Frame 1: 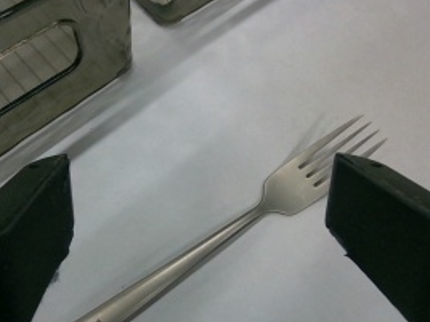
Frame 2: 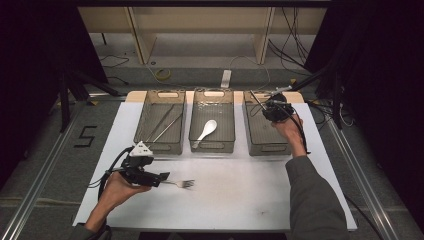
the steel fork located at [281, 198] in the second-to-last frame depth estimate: 0.181 m
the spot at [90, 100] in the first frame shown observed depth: 0.186 m
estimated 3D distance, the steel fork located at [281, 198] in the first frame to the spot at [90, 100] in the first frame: 0.115 m
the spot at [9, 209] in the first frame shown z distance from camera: 0.065 m
